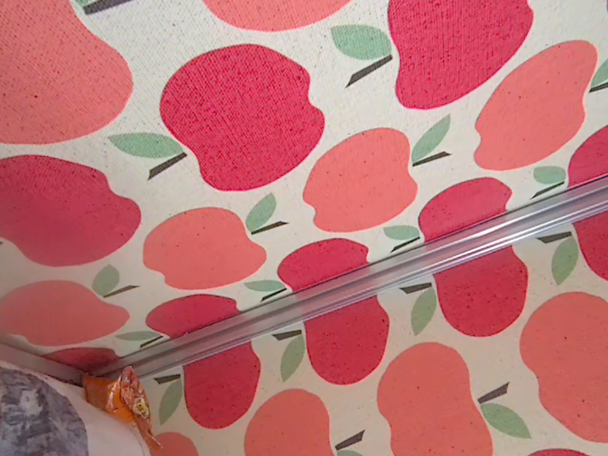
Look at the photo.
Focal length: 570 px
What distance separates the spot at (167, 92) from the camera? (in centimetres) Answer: 47.3 cm
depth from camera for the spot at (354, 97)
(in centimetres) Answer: 55.0 cm
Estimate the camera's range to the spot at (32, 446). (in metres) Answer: 0.533 m
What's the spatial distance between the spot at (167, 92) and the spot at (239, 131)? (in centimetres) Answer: 8.5 cm
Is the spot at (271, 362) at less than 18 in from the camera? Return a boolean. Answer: false
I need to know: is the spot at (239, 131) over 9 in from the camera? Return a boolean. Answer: true
